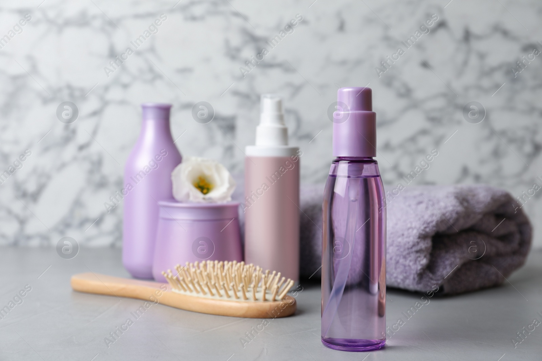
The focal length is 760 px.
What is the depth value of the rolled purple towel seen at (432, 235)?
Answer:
63.5 centimeters
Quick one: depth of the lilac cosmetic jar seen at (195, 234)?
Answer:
64.4 centimeters
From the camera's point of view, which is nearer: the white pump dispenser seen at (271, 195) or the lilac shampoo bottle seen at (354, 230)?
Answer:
the lilac shampoo bottle
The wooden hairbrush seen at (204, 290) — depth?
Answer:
59.0 centimeters
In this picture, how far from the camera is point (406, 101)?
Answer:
83.9 centimeters
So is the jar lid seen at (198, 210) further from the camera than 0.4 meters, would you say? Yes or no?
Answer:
yes
